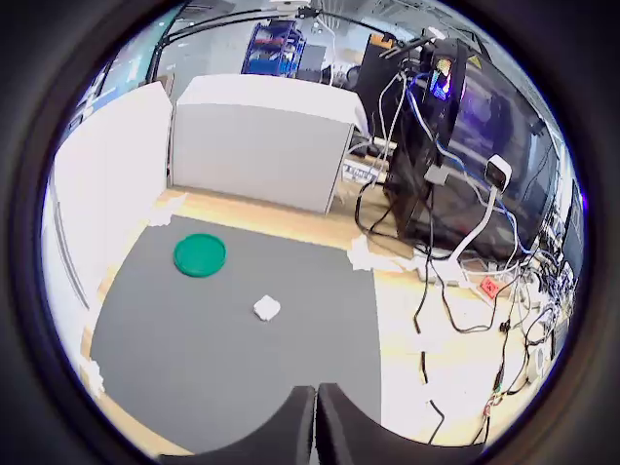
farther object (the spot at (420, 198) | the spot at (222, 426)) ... the spot at (420, 198)
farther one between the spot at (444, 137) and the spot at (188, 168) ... the spot at (188, 168)
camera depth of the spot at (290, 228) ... 18.7 inches
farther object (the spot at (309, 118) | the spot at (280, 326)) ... the spot at (309, 118)
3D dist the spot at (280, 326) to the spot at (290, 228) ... 7.8 inches
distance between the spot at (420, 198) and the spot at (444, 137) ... 5.0 inches
